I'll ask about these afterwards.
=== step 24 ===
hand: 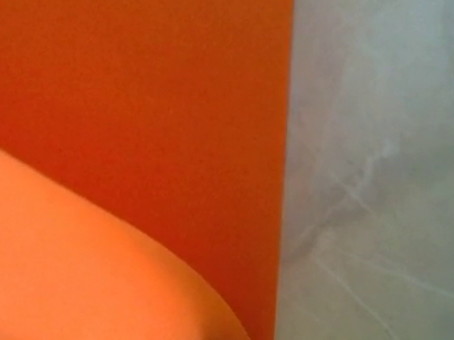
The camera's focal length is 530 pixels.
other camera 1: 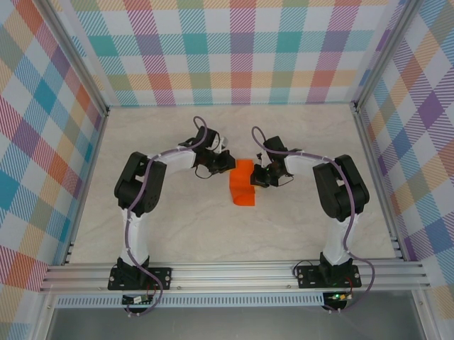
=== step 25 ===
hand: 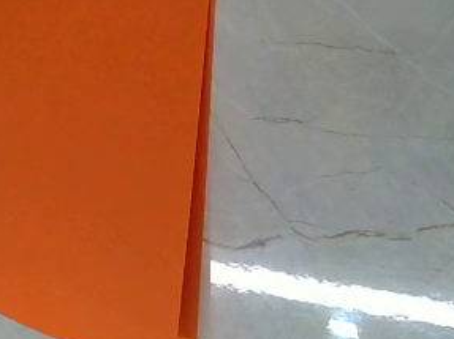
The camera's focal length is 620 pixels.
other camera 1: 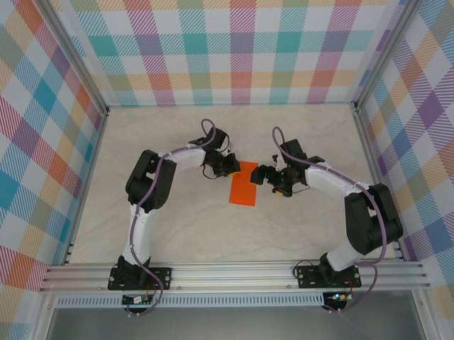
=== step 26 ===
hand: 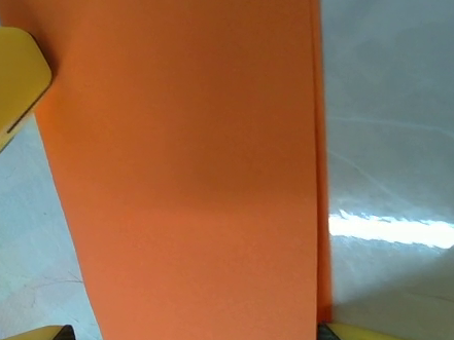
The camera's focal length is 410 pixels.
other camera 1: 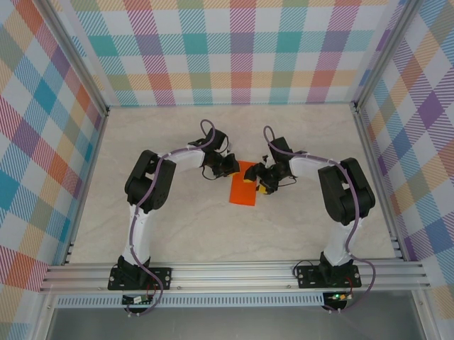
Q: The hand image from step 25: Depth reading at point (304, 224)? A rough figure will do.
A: around 15 cm
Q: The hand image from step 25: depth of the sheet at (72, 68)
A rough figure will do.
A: around 16 cm
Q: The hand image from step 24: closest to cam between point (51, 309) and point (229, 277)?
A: point (229, 277)
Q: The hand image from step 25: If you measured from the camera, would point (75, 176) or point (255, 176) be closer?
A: point (255, 176)
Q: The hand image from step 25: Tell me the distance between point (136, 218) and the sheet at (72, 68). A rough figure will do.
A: around 4 cm
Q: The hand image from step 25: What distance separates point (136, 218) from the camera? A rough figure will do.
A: around 17 cm
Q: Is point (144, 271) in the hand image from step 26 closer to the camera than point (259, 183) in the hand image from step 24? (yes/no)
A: no
